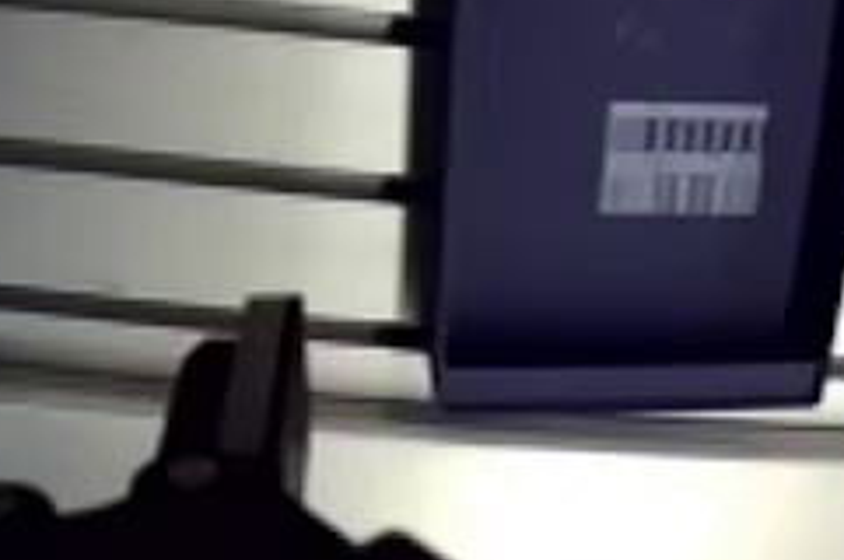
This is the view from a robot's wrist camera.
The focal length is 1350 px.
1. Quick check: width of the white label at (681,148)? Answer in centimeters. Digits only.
3.4
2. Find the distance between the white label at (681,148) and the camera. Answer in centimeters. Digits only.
40.2
